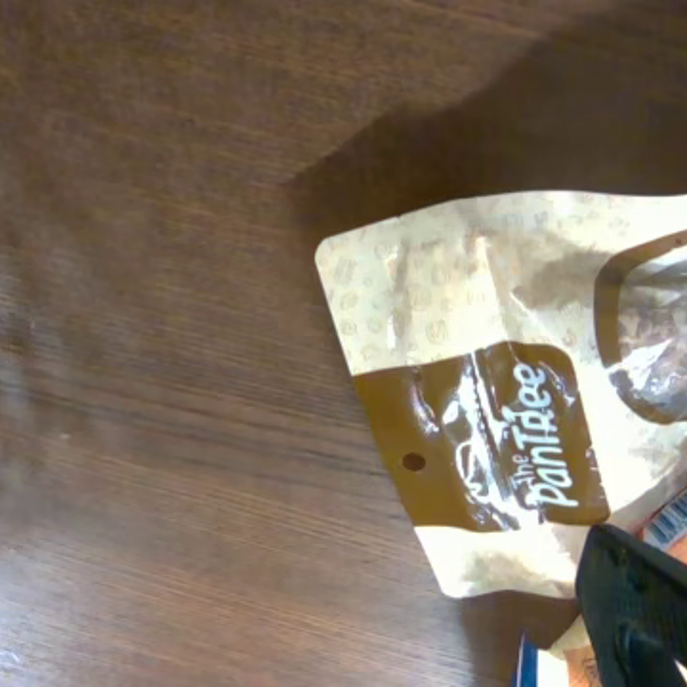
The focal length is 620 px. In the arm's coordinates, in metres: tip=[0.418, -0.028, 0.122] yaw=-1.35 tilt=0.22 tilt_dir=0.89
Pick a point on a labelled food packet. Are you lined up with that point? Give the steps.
Labelled food packet: at (581, 331)
Going straight down, the gripper lands at: (330, 338)
Gap right in the picture ≈ 0.072 m
Gap up in the picture ≈ 0.016 m
Picture right, in the arm's axes = (cos(yaw), sin(yaw)) = (cos(-1.35), sin(-1.35)) = (0.219, -0.976)
Picture up, in the arm's axes = (-sin(yaw), cos(yaw)) = (0.976, 0.219)
Move = gap right × picture right + gap up × picture up = 0.072 × (0.219, -0.976) + 0.016 × (0.976, 0.219) = (0.031, -0.067) m
Goal = tip + move = (0.418, -0.028) + (0.031, -0.067) = (0.449, -0.095) m
Distance to move = √(0.031² + (-0.067)²) = 0.074 m
Lined up (within 0.02 m)? 0.074 ≥ 0.02, so no
